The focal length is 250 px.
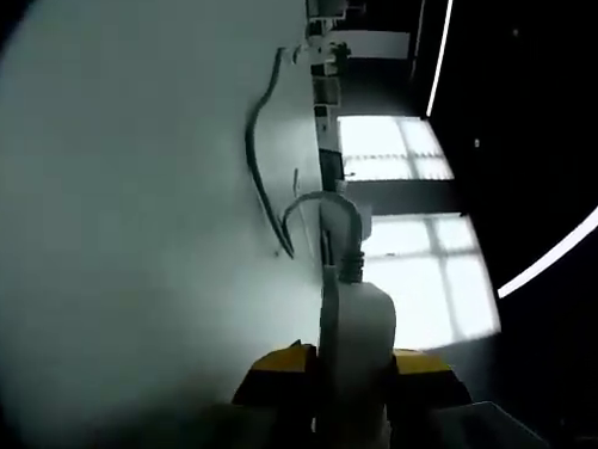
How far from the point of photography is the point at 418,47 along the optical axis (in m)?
3.744

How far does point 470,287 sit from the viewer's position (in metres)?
2.411

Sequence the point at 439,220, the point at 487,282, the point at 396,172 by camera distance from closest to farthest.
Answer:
the point at 487,282 < the point at 439,220 < the point at 396,172

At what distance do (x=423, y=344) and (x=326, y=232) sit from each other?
80.60 inches

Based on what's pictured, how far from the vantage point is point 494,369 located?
1850mm

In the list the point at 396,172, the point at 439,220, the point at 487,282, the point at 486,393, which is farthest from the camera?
the point at 396,172

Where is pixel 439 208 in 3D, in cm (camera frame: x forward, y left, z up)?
(303.5, -190.3, 23.3)

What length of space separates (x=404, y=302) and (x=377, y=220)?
1.113 metres

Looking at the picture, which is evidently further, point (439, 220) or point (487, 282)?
point (439, 220)

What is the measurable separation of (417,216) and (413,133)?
1.878 m

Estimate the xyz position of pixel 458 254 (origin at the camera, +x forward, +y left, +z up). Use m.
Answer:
(2.657, -1.975, -0.379)

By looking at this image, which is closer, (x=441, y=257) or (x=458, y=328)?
(x=458, y=328)

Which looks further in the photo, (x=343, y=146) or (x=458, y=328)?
(x=343, y=146)

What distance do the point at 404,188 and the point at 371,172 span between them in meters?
0.554

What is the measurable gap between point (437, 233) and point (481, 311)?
1162 mm

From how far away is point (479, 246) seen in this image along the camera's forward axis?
2.655 m

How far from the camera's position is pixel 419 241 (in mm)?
2850

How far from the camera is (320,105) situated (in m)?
3.101

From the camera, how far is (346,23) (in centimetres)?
414.8

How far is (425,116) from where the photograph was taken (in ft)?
13.533

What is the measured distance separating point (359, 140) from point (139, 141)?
14.082 ft

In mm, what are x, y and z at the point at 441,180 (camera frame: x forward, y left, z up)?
(3271, -2086, 673)

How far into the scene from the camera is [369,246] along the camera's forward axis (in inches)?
115.49
